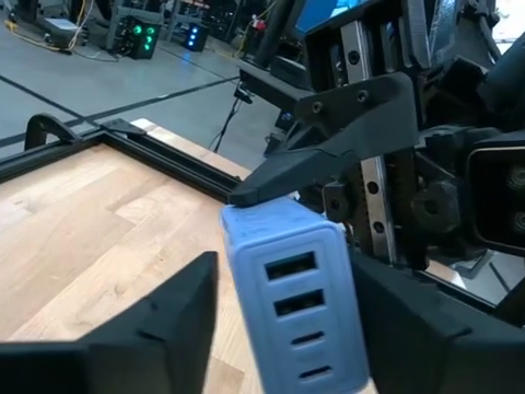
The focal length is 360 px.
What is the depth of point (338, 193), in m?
0.176
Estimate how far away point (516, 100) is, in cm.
18.2
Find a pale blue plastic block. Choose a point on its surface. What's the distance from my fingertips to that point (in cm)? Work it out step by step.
Where the fingertips would meet: at (277, 262), depth ≈ 11.0 cm
Pale blue plastic block: at (295, 294), depth ≈ 8.2 cm
Forward = object depth − fingertip depth = 8.2 − 11.0 = -2.8 cm
Right of the fingertips ≈ 0.2 cm
Down from the fingertips ≈ 0.3 cm
Straight-line distance = √(forward² + right² + down²) = √((-2.8)² + 0.2² + 0.3²) = 2.8 cm
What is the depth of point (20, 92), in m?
2.496
